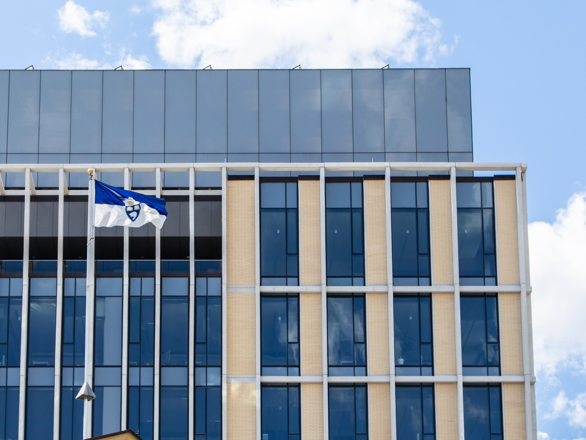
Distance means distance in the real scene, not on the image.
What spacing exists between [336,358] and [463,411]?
19.7 ft

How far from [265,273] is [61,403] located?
35.3 ft

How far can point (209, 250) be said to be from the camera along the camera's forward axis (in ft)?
222

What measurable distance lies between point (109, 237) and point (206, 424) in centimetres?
946

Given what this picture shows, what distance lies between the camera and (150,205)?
52.8m

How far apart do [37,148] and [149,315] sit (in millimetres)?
13071

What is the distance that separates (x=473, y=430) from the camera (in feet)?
216

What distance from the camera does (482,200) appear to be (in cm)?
6855

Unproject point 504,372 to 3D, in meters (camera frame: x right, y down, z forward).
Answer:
(9.36, 6.74, 66.59)

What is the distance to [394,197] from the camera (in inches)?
2684

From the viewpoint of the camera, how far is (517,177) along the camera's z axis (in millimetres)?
68821

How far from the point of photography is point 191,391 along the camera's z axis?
2536 inches

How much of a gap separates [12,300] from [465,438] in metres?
20.7

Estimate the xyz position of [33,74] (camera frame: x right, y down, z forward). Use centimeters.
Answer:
(-1301, -726, 7473)

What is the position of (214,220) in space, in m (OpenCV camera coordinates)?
(-3.52, 0.02, 67.12)

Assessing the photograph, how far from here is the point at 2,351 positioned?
6444 cm

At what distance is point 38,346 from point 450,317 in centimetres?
1826

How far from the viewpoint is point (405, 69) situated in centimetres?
7599
